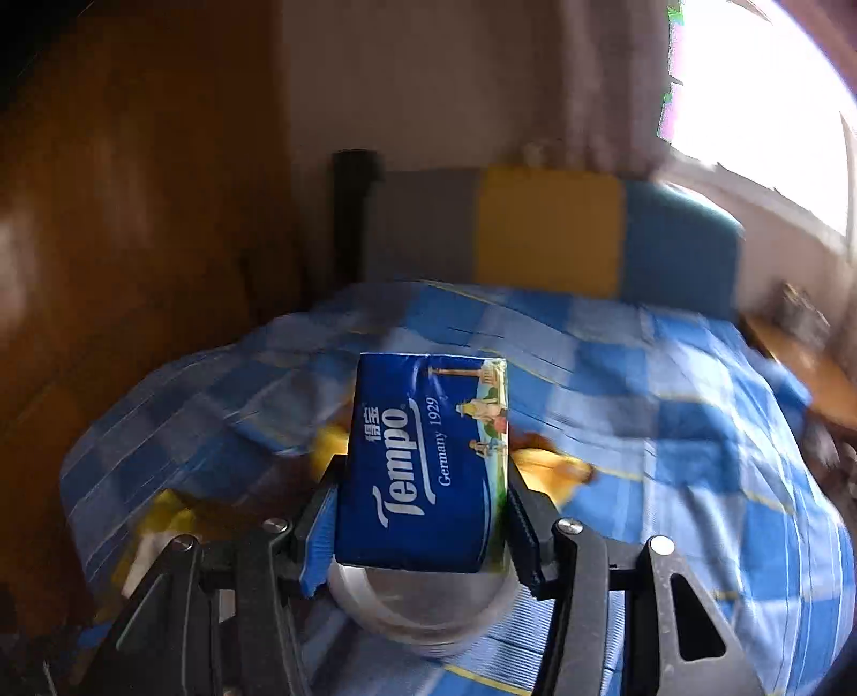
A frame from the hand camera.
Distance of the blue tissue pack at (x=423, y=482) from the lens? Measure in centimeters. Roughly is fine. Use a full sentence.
The blue tissue pack at (x=423, y=482) has a depth from the camera of 10 cm.
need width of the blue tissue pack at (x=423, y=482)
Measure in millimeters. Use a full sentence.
Width-wise, the blue tissue pack at (x=423, y=482) comes in at 50 mm.
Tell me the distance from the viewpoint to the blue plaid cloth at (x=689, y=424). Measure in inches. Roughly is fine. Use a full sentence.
The range from the camera to the blue plaid cloth at (x=689, y=424) is 15 in.
